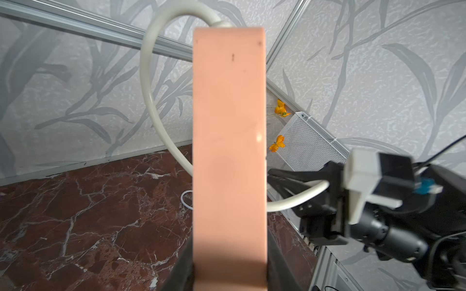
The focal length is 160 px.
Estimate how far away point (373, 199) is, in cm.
16.7
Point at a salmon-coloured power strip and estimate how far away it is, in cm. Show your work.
Location: (228, 51)
Edge pixels: (193, 159), (265, 159)
Size in the image = 265 - 193 = 72 px
Physical size ≈ 3.0 cm
Depth = focal length · physical size / size in the image = 160 · 3.0 / 72 = 6.7 cm
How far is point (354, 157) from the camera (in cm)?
16.1
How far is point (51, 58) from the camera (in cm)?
32.2
